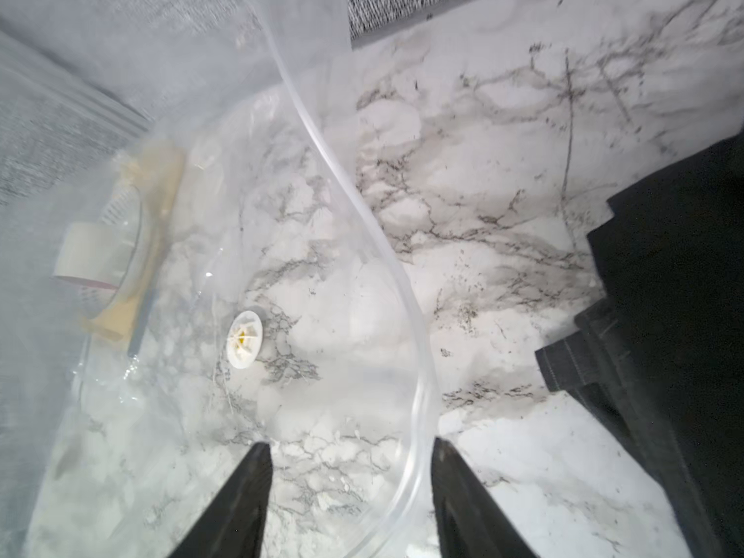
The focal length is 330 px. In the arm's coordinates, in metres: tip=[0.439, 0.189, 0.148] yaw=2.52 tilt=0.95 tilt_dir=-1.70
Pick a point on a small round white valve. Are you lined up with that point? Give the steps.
Small round white valve: pixel (245, 340)
Where the gripper would land if it went straight down: (479, 429)
Gap right in the picture ≈ -0.231 m
Gap up in the picture ≈ 0.072 m
Picture right, in the arm's axes = (cos(yaw), sin(yaw)) = (cos(2.52), sin(2.52)) = (-0.813, 0.582)
Picture up, in the arm's axes = (-sin(yaw), cos(yaw)) = (-0.582, -0.813)
Move = gap right × picture right + gap up × picture up = -0.231 × (-0.813, 0.582) + 0.072 × (-0.582, -0.813) = (0.146, -0.193) m
Goal = tip + move = (0.439, 0.189) + (0.146, -0.193) = (0.585, -0.004) m
Distance to move = √(0.146² + (-0.193)²) = 0.242 m
Lined up (within 0.02 m)? 0.242 ≥ 0.02, so no
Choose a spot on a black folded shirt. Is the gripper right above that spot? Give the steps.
Black folded shirt: pixel (734, 295)
Where the gripper would land if it went straight down: (479, 429)
Gap right in the picture ≈ 0.112 m
Gap up in the picture ≈ 0.051 m
Picture right, in the arm's axes = (cos(yaw), sin(yaw)) = (cos(2.52), sin(2.52)) = (-0.813, 0.582)
Picture up, in the arm's axes = (-sin(yaw), cos(yaw)) = (-0.582, -0.813)
Move = gap right × picture right + gap up × picture up = 0.112 × (-0.813, 0.582) + 0.051 × (-0.582, -0.813) = (-0.121, 0.024) m
Goal = tip + move = (0.439, 0.189) + (-0.121, 0.024) = (0.318, 0.213) m
Distance to move = √((-0.121)² + 0.024²) = 0.123 m
Lined up (within 0.02 m)? 0.123 ≥ 0.02, so no
